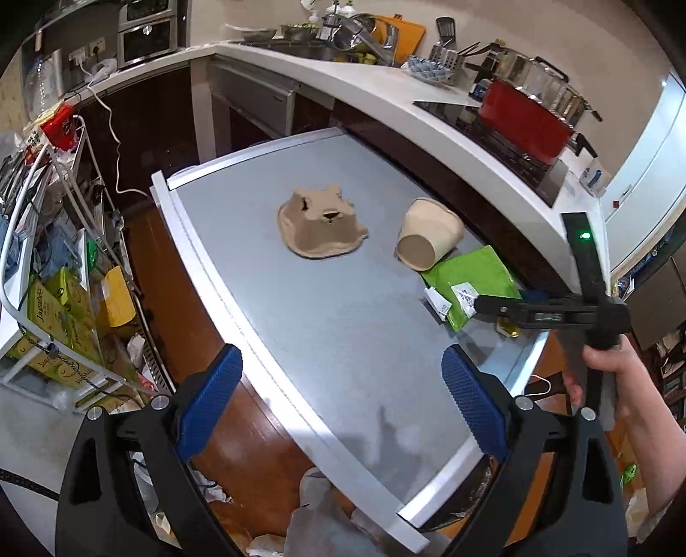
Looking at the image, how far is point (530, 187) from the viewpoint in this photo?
0.965ft

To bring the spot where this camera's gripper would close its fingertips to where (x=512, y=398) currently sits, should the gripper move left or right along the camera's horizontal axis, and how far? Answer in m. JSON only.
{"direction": "right", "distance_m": 0.057}

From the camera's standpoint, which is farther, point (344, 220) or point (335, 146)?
point (335, 146)

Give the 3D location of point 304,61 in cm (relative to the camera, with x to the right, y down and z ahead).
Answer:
(-8.5, -51.7, 46.0)

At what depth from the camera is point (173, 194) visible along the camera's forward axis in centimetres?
31.7

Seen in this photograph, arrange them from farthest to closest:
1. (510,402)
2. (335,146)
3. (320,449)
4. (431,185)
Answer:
(335,146) → (431,185) → (320,449) → (510,402)

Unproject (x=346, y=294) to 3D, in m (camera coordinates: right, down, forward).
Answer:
(0.006, 0.016, 0.285)

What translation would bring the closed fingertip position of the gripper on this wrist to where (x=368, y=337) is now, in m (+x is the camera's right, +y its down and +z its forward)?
(0.029, 0.024, 0.132)

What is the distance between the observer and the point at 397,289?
0.300 metres

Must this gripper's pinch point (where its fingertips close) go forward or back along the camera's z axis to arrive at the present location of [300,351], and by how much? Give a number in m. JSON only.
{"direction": "forward", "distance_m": 0.111}

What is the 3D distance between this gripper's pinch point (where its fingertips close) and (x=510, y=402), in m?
0.085

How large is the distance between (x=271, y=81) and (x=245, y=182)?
0.435 meters

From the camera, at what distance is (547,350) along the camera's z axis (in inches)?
44.02

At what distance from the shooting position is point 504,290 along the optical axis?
0.271 metres

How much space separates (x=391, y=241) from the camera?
33.9 centimetres

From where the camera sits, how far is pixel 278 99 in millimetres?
555

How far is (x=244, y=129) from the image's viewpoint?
3.591 ft

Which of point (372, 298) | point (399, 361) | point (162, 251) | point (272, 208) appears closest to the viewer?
point (399, 361)

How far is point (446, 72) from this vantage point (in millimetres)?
514

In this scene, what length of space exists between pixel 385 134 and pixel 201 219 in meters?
0.329

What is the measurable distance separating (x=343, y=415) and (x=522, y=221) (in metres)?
0.320

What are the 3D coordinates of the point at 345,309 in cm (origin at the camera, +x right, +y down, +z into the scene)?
(0.6, 3.2, 27.4)

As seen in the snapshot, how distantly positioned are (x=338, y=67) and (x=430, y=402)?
65.8 cm

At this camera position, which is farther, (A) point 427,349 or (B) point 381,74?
(B) point 381,74

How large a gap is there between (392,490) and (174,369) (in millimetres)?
912

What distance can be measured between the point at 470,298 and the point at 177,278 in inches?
44.06

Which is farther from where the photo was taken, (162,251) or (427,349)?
(162,251)
